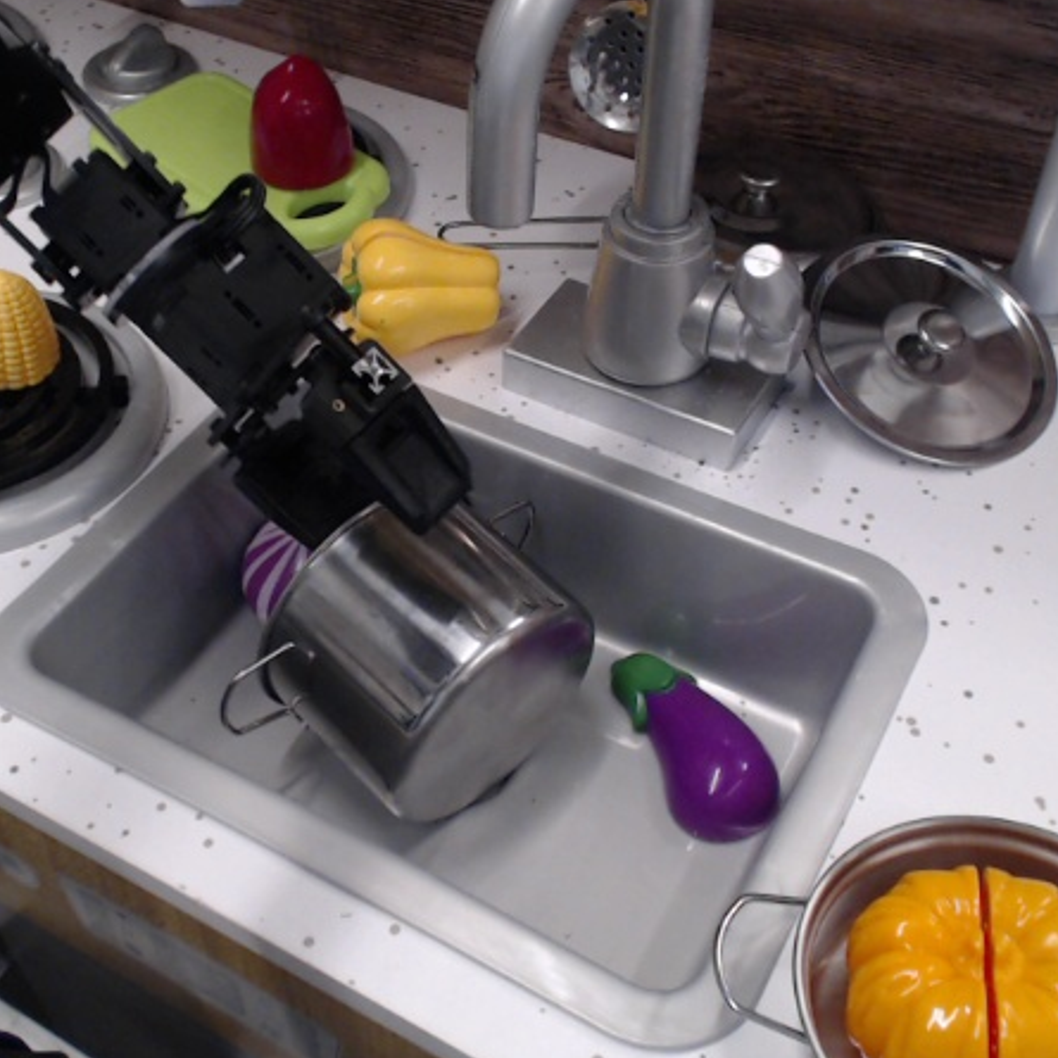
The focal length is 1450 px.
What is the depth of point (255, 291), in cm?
42.8
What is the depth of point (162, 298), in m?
0.415
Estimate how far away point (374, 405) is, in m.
0.402
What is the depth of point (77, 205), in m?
0.414
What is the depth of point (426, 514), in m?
0.414
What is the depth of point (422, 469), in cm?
41.8
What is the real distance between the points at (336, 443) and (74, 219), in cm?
9.9
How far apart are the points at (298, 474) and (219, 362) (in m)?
0.058
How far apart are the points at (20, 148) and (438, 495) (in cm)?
15.5
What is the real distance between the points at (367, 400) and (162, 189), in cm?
9.4
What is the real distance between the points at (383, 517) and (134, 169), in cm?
13.5
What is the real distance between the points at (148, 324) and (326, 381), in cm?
6.5
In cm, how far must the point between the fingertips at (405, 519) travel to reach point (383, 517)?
3.0
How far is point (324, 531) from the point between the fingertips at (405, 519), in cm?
3.2
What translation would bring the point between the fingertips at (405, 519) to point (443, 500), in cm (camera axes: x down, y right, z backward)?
-0.6, 1.2, 3.0
